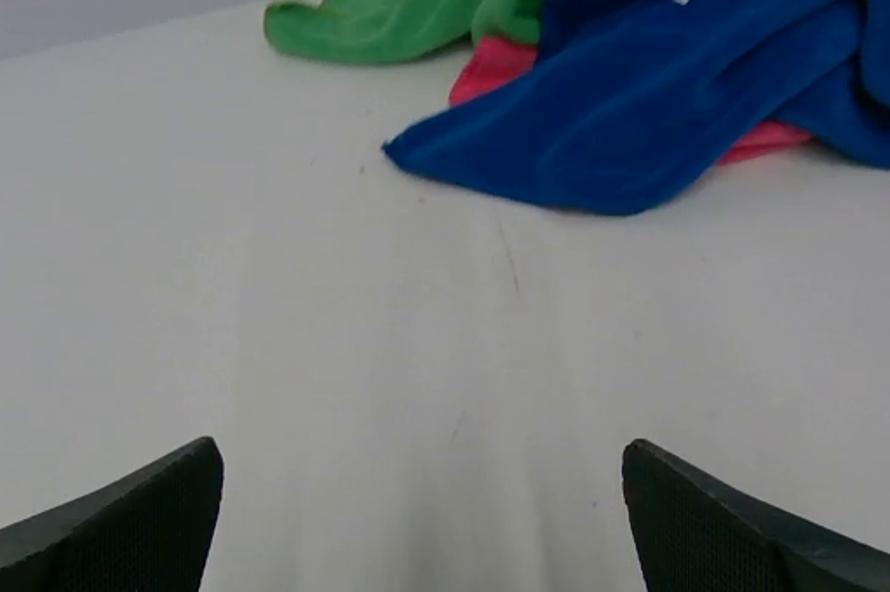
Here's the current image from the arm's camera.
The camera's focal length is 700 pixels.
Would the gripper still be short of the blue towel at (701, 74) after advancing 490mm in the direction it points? No.
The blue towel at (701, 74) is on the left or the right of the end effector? Right.
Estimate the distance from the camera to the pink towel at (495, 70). 399mm.
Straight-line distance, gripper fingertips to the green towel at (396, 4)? Around 408mm, I'd say.
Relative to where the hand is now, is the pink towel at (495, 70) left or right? Confirmed: right.
